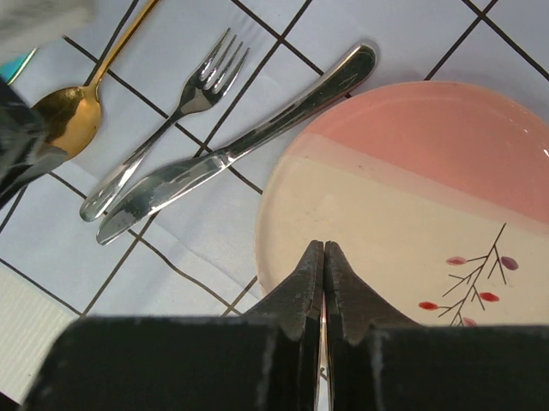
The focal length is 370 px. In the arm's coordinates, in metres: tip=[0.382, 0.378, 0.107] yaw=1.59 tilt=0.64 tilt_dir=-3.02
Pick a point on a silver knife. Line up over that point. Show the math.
Silver knife: at (162, 187)
Going straight down, the gripper lands at: (335, 197)
Gap right in the picture ≈ -0.116 m
Gap up in the picture ≈ 0.003 m
Picture right, in the arm's axes = (cos(yaw), sin(yaw)) = (cos(1.59), sin(1.59)) = (-0.019, 1.000)
Picture up, in the arm's axes = (-sin(yaw), cos(yaw)) = (-1.000, -0.019)
Move = gap right × picture right + gap up × picture up = -0.116 × (-0.019, 1.000) + 0.003 × (-1.000, -0.019) = (-0.001, -0.116) m
Goal = tip + move = (0.382, 0.378) + (-0.001, -0.116) = (0.381, 0.262) m
Distance to move = √((-0.001)² + (-0.116)²) = 0.116 m
Lined up already (within 0.02 m)? 0.116 ≥ 0.02, so no
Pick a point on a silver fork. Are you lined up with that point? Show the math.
Silver fork: at (208, 85)
Going straight down, the gripper lands at: (335, 197)
Gap right in the picture ≈ -0.080 m
Gap up in the picture ≈ 0.069 m
Picture right, in the arm's axes = (cos(yaw), sin(yaw)) = (cos(1.59), sin(1.59)) = (-0.019, 1.000)
Picture up, in the arm's axes = (-sin(yaw), cos(yaw)) = (-1.000, -0.019)
Move = gap right × picture right + gap up × picture up = -0.080 × (-0.019, 1.000) + 0.069 × (-1.000, -0.019) = (-0.067, -0.081) m
Goal = tip + move = (0.382, 0.378) + (-0.067, -0.081) = (0.315, 0.297) m
Distance to move = √((-0.067)² + (-0.081)²) = 0.105 m
Lined up (within 0.02 m)? 0.105 ≥ 0.02, so no
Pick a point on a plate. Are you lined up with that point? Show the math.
Plate: at (427, 175)
Going straight down, the gripper lands at: (335, 197)
Gap right in the picture ≈ 0.056 m
Gap up in the picture ≈ 0.014 m
Picture right, in the arm's axes = (cos(yaw), sin(yaw)) = (cos(1.59), sin(1.59)) = (-0.019, 1.000)
Picture up, in the arm's axes = (-sin(yaw), cos(yaw)) = (-1.000, -0.019)
Move = gap right × picture right + gap up × picture up = 0.056 × (-0.019, 1.000) + 0.014 × (-1.000, -0.019) = (-0.015, 0.056) m
Goal = tip + move = (0.382, 0.378) + (-0.015, 0.056) = (0.367, 0.434) m
Distance to move = √((-0.015)² + 0.056²) = 0.058 m
Lined up (within 0.02 m)? 0.058 ≥ 0.02, so no
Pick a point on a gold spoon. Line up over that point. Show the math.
Gold spoon: at (71, 110)
Going straight down, the gripper lands at: (335, 197)
Gap right in the picture ≈ -0.169 m
Gap up in the picture ≈ 0.054 m
Picture right, in the arm's axes = (cos(yaw), sin(yaw)) = (cos(1.59), sin(1.59)) = (-0.019, 1.000)
Picture up, in the arm's axes = (-sin(yaw), cos(yaw)) = (-1.000, -0.019)
Move = gap right × picture right + gap up × picture up = -0.169 × (-0.019, 1.000) + 0.054 × (-1.000, -0.019) = (-0.051, -0.170) m
Goal = tip + move = (0.382, 0.378) + (-0.051, -0.170) = (0.331, 0.208) m
Distance to move = √((-0.051)² + (-0.170)²) = 0.177 m
Lined up already (within 0.02 m)? 0.177 ≥ 0.02, so no
